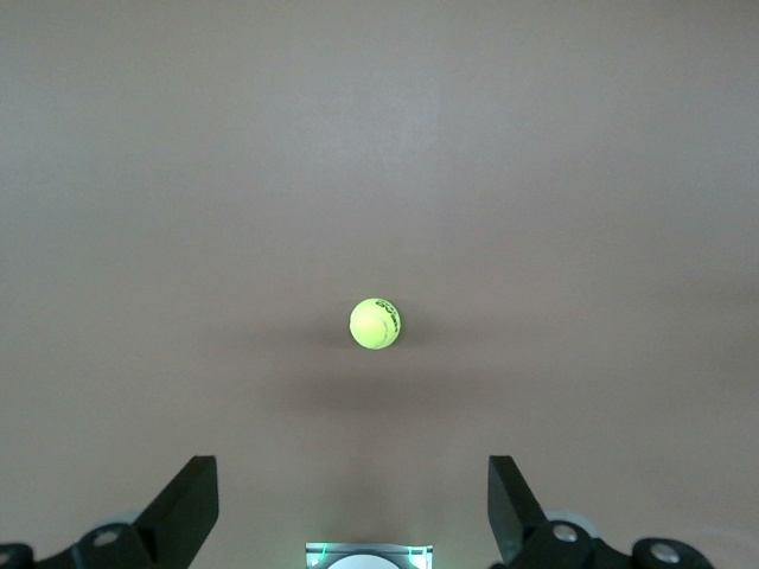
<question>Tell me the distance from the camera to the yellow-green tennis ball.</question>
<answer>Approx. 581 mm.</answer>
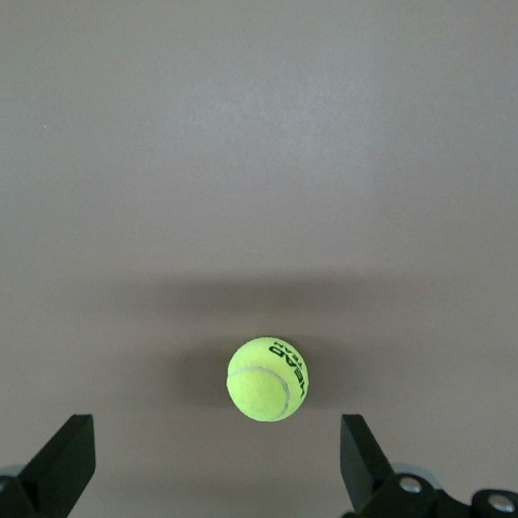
<question>Tell me the distance from the camera to the ball at [268, 378].</question>
<answer>Approx. 318 mm.</answer>
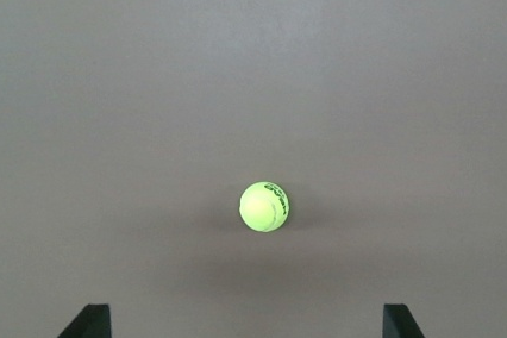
<question>Tell me the distance from the camera to the tennis ball.</question>
<answer>Approx. 601 mm.</answer>
